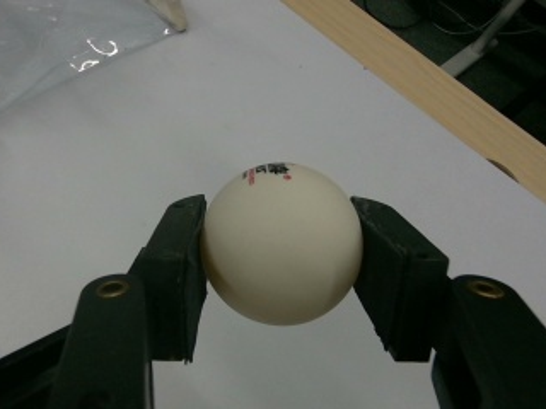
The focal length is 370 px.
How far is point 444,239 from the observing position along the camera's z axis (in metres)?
0.26

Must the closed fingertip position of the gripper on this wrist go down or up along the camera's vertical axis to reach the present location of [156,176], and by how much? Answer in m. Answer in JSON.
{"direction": "up", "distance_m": 0.025}

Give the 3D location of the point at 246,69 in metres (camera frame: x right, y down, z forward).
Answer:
(-0.022, -0.110, 0.299)

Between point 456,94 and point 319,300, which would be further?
point 456,94

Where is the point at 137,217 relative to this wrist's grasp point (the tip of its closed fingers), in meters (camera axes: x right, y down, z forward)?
(-0.084, 0.002, 0.109)

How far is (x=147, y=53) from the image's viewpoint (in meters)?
0.28

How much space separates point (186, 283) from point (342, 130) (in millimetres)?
241

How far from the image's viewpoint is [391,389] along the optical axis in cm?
20.9

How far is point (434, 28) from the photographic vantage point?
149.5cm

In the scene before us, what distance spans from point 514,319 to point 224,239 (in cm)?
5.4

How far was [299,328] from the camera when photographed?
21.3 centimetres

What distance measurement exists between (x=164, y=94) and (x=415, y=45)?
140.5cm

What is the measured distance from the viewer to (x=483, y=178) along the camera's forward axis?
295 millimetres

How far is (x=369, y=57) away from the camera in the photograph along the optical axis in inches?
14.54

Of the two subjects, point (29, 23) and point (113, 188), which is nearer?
point (113, 188)

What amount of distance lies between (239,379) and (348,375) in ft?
0.20

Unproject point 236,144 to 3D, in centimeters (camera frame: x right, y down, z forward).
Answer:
(-2.6, -4.3, 26.3)

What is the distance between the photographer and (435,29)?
1492mm

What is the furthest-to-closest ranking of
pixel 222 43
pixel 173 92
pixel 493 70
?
pixel 493 70, pixel 222 43, pixel 173 92

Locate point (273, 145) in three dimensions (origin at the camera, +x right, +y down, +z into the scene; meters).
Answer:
(0.000, -0.042, 0.269)

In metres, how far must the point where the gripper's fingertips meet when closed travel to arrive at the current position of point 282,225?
0.04

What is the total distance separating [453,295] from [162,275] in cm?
5.3

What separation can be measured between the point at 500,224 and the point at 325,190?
24.6 centimetres

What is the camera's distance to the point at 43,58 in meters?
0.26

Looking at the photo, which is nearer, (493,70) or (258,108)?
(258,108)

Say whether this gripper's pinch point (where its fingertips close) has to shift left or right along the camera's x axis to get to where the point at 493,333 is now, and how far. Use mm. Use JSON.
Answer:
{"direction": "right", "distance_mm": 33}

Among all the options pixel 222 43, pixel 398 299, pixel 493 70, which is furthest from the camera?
pixel 493 70
